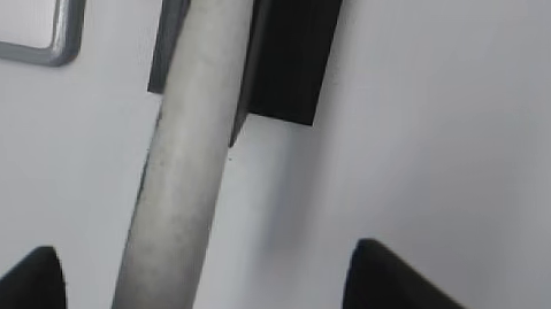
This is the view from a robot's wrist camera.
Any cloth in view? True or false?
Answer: false
